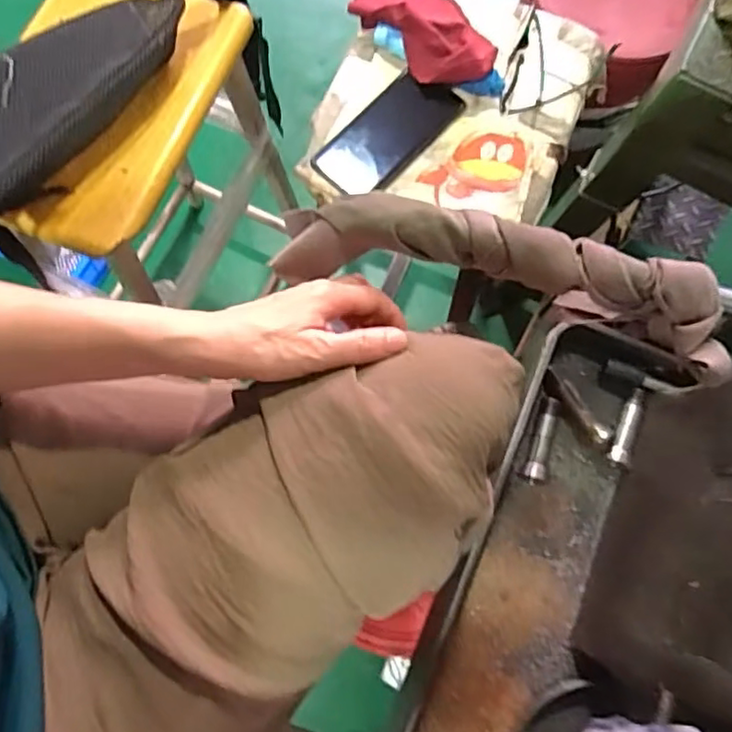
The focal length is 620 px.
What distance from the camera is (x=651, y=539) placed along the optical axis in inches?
19.79

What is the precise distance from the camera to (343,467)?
0.317 metres

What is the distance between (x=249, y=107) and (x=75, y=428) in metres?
0.557

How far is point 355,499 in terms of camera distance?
31.7 centimetres

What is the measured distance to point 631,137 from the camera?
733 mm

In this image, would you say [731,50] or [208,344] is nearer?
[208,344]

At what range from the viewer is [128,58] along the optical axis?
1.775ft

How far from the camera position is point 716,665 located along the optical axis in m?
0.390

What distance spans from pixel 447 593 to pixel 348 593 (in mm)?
198

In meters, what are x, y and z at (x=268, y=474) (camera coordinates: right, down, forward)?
(-0.053, 0.057, 0.328)

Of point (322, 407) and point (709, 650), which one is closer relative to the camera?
point (322, 407)

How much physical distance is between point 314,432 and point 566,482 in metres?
0.323

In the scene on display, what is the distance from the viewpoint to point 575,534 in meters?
0.564

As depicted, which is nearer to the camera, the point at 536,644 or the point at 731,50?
the point at 536,644

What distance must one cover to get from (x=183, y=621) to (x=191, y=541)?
0.038 meters

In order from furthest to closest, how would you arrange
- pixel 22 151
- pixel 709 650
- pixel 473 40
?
pixel 473 40, pixel 22 151, pixel 709 650

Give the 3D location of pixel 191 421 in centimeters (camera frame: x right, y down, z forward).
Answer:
(-11.4, 3.5, 39.5)

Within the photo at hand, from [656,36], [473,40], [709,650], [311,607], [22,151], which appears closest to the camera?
[311,607]

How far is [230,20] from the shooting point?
62.9 cm

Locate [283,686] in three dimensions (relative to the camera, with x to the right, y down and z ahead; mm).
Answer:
(-44, 163, 326)

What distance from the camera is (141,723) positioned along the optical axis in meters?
0.314

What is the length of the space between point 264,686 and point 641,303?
295 millimetres

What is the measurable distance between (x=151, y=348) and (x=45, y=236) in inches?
12.89
